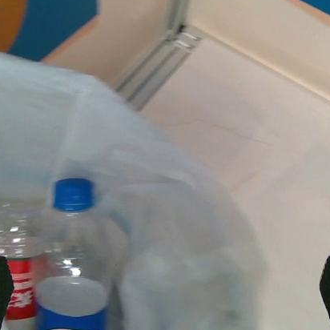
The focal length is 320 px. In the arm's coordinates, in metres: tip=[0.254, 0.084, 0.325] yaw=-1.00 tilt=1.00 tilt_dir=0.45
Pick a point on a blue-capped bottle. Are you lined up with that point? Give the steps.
Blue-capped bottle: at (70, 283)
Where the gripper would land if lowered vertically: (117, 323)
Gap right in the image ≈ -0.043 m
Gap up in the image ≈ 0.020 m
Image right, in the arm's axes = (cos(yaw), sin(yaw)) = (cos(-1.00), sin(-1.00)) = (0.540, -0.841)
Image up, in the arm's axes = (-sin(yaw), cos(yaw)) = (0.841, 0.540)
Move = gap right × image right + gap up × image up = -0.043 × (0.540, -0.841) + 0.020 × (0.841, 0.540) = (-0.006, 0.047) m
Goal = tip + move = (0.254, 0.084) + (-0.006, 0.047) = (0.248, 0.131) m
Length of the move = √((-0.006)² + 0.047²) = 0.047 m
Lined up (within 0.02 m)? 0.047 ≥ 0.02, so no
